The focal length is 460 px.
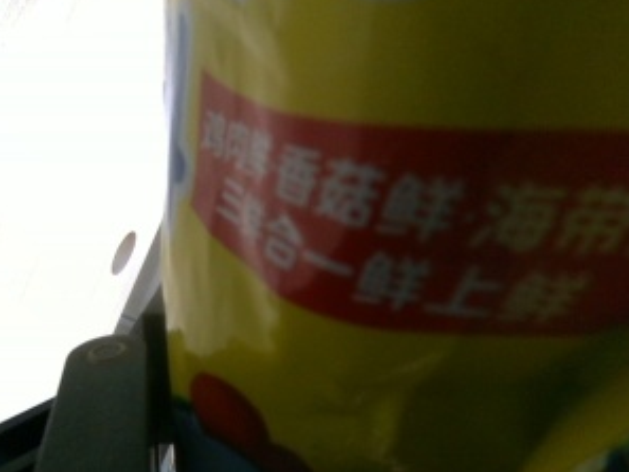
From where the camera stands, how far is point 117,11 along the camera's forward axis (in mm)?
273

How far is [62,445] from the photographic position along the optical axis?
2.24 inches

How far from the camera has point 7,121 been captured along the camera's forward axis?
214mm

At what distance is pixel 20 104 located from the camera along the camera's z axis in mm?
219

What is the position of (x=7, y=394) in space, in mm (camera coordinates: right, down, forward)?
(-212, 110, 302)

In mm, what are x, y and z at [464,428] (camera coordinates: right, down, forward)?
(18, 24, 58)

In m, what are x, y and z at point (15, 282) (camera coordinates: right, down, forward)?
(-0.181, 0.028, 0.267)

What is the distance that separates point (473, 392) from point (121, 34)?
307 millimetres

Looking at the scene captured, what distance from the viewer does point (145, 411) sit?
0.211ft

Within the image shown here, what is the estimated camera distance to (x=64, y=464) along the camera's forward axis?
54 millimetres

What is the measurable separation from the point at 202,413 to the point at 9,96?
213mm

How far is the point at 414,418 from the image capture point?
5.7cm

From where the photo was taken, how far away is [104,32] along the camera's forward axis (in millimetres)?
268

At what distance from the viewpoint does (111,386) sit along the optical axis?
0.224ft
